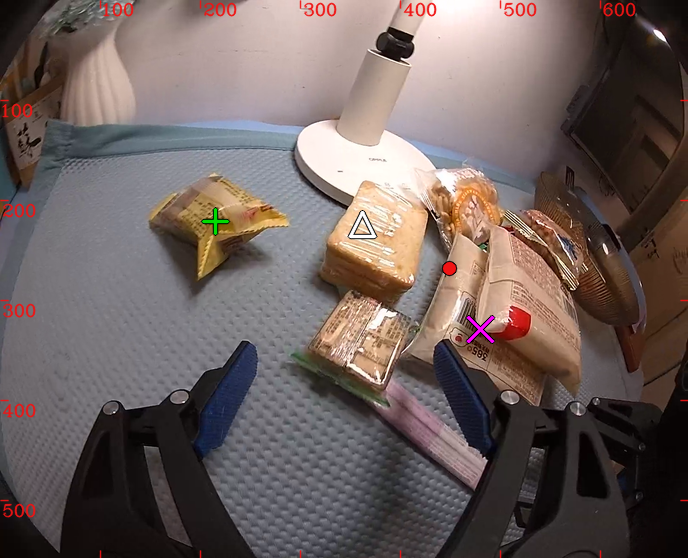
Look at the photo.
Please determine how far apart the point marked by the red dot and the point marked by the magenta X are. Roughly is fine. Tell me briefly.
Roughly 5 centimetres.
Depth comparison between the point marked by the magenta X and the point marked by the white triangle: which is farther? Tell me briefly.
Looks like the point marked by the white triangle.
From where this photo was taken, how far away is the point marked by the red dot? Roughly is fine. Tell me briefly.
The camera is 16 centimetres from the point marked by the red dot.
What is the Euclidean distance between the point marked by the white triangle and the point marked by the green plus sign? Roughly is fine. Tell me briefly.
The distance is about 8 centimetres.
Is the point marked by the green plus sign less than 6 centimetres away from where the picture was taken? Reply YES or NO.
NO
